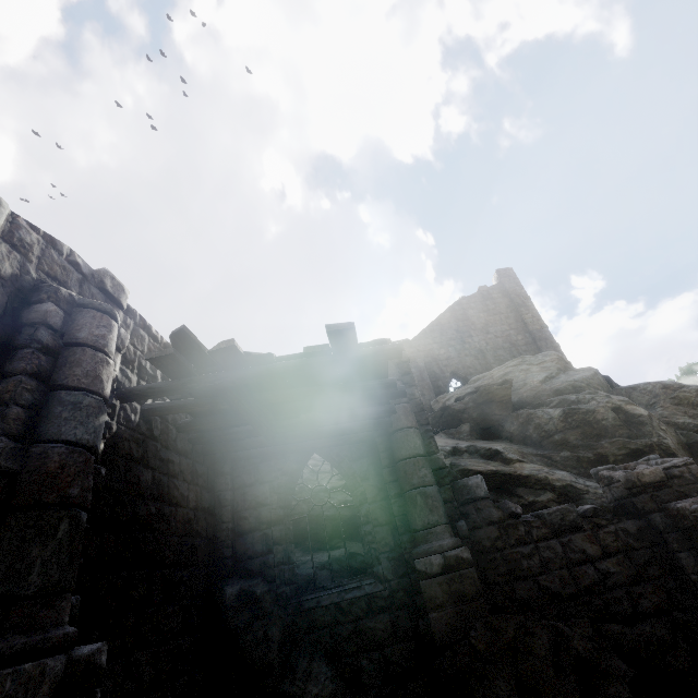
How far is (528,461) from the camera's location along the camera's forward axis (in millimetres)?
11555

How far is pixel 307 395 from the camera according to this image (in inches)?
224

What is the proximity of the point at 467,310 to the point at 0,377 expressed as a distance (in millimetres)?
25925

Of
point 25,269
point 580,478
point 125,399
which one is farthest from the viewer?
point 580,478

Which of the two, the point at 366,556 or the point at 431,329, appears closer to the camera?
the point at 366,556

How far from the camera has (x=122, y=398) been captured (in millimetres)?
5062

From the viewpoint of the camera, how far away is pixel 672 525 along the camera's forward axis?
6.41 meters

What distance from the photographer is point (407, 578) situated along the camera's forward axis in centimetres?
675

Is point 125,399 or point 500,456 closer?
point 125,399

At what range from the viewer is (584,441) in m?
11.9

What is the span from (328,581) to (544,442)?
9151 mm

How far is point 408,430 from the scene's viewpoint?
7.64 m

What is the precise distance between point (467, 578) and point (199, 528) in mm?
5038

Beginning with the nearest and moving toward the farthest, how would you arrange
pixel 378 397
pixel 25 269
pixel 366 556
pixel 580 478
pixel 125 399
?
1. pixel 25 269
2. pixel 125 399
3. pixel 378 397
4. pixel 366 556
5. pixel 580 478

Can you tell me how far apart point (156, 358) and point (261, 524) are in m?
4.74

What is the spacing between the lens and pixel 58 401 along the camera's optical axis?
380 centimetres

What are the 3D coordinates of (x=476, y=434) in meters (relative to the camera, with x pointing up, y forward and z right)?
(-3.51, 14.32, 5.21)

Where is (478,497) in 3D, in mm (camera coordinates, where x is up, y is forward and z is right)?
(-3114, 7301, 2704)

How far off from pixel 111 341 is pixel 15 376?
1.13m

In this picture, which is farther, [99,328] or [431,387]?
[431,387]

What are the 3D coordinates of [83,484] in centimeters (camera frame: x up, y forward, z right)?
(-142, 365, -278)

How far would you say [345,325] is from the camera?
4.42 metres

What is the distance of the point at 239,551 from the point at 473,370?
772 inches
